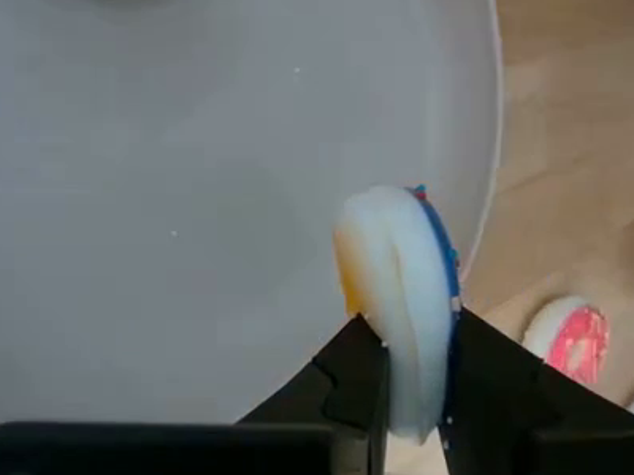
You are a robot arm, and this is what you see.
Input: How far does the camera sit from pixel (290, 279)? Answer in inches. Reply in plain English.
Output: From where the picture was taken, pixel (290, 279) is about 5.7 inches away.
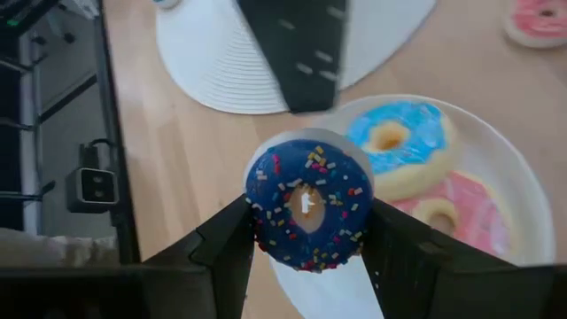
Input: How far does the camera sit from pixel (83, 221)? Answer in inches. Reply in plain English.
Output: From where the picture was taken, pixel (83, 221) is about 65.6 inches away.
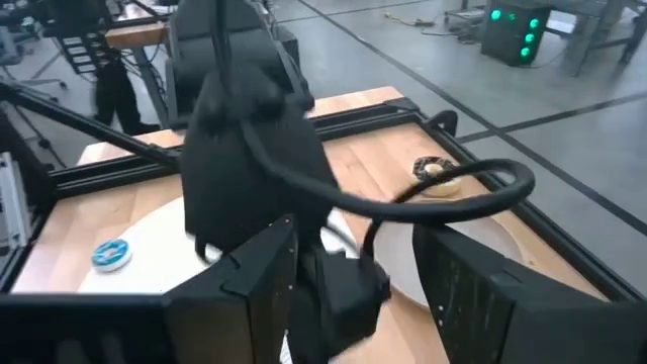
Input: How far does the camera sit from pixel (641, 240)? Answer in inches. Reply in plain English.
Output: From where the picture was taken, pixel (641, 240) is about 61.7 inches away.
